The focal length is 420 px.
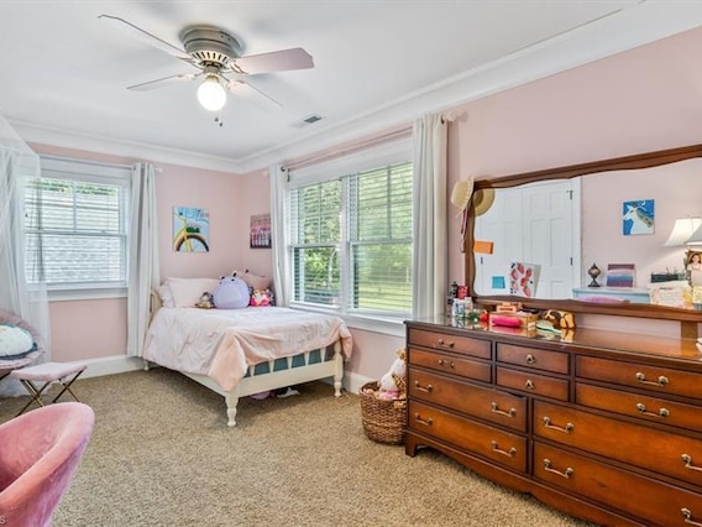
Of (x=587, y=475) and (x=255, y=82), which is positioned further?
(x=255, y=82)

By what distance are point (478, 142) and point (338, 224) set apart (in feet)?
5.37

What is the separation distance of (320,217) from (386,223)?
92 centimetres

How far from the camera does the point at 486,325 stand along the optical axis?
8.08 feet

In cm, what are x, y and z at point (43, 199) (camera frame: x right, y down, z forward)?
(-303, -63, 417)

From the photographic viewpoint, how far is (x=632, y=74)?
2.28 m

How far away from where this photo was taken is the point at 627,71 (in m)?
2.30

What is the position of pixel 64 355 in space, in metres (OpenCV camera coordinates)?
(-2.89, 0.93, 4.28)

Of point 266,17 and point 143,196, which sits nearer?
point 266,17

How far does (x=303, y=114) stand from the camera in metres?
3.69

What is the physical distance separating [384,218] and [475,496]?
2.24 metres

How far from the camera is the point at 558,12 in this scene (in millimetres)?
2186

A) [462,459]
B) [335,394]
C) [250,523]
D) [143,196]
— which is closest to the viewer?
[250,523]

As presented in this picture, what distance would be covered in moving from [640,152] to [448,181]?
121cm

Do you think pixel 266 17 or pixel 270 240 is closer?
pixel 266 17

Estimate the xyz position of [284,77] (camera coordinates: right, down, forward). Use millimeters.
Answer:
(-455, -1279, 2917)

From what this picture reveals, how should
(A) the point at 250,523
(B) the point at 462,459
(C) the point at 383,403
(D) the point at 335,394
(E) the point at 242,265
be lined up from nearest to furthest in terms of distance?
(A) the point at 250,523, (B) the point at 462,459, (C) the point at 383,403, (D) the point at 335,394, (E) the point at 242,265

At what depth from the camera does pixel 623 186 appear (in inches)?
89.9

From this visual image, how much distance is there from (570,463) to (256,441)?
1.90 meters

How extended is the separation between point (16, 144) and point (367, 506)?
3733 mm

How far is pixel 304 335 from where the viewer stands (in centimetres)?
353

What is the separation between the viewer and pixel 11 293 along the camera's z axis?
3666mm

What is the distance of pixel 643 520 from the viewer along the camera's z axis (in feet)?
5.71
